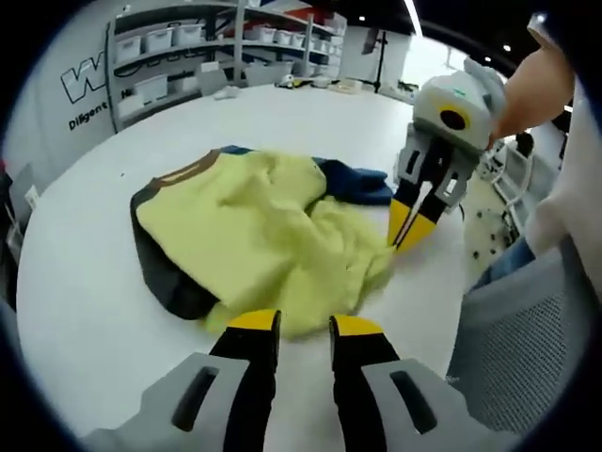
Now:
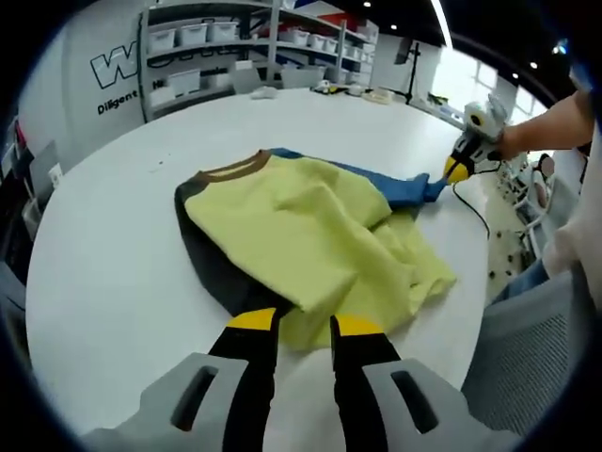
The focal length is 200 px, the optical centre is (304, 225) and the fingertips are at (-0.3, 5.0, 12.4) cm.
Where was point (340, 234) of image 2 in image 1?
[275, 223]
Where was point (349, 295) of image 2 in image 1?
[284, 285]
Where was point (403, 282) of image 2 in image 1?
[339, 264]
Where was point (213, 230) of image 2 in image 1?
[160, 234]
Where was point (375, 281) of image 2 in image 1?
[312, 267]
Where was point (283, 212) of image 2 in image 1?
[224, 208]
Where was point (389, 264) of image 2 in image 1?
[324, 247]
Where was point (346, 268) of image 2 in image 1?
[280, 258]
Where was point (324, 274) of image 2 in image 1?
[254, 265]
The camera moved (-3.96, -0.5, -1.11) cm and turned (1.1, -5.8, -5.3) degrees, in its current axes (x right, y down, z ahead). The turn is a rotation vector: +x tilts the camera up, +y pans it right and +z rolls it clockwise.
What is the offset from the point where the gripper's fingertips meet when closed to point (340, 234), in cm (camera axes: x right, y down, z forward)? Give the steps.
In image 1: (275, 223)
Lens distortion: small
Without the rotation = (275, 223) rotated by (-1.1, 5.8, 5.3) degrees = (296, 225)
Shift in x = 296 − 340 = -44 px
Pixels from centre = 296 − 304 = -8 px
Depth = (focal length × move right − pixels from centre × move ahead) ÷ shift = (200 × (-3.96) − (-8) × (-1.11)) ÷ (-44) = (-792 − 8.88) ÷ (-44) = -800.88 ÷ (-44) = 18.2 cm
Right of the camera = (x − centre x) × depth ÷ focal length = (340 − 304) × 18.2 ÷ 200 = 3.3 cm
Down from the camera = (y − centre y) × depth ÷ focal length = (234 − 225) × 18.2 ÷ 200 = 0.8 cm
From the fingertips = (right, down, depth) − fingertips = (3.3, 0.8, 18.2) − (-0.3, 5.0, 12.4) = (3.6, -4.2, 5.8) cm
Between the fingers? no
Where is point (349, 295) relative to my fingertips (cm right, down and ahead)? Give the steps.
In image 1: (284, 285)
Lens distortion: small
Without the rotation = (284, 285) rotated by (-1.1, 5.8, 5.3) degrees = (299, 288)
Shift in x = 299 − 349 = -50 px
Pixels from centre = 299 − 304 = -5 px
Depth = (focal length × move right − pixels from centre × move ahead) ÷ shift = (200 × (-3.96) − (-5) × (-1.11)) ÷ (-50) = (-792 − 5.55) ÷ (-50) = -797.55 ÷ (-50) = 16.0 cm
Right of the camera ≈ 3.8 cm
Down from the camera ≈ 5.9 cm
From the fingertips = (right, down, depth) − fingertips = (3.8, 5.9, 16.0) − (-0.3, 5.0, 12.4) = (4.1, 0.9, 3.6) cm
Between the fingers? no
